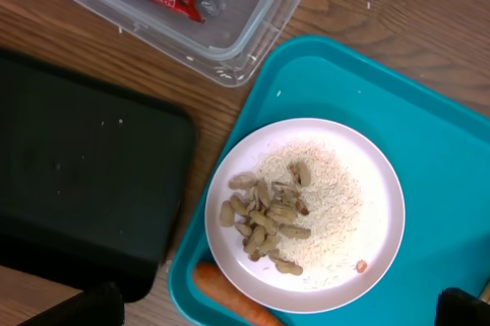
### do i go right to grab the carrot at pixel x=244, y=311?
nope

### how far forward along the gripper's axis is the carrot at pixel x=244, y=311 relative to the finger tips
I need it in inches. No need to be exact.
6

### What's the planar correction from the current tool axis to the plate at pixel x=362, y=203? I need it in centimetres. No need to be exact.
right: 8, then down: 9

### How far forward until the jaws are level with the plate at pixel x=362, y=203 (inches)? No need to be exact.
8

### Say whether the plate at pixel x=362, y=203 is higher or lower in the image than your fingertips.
higher

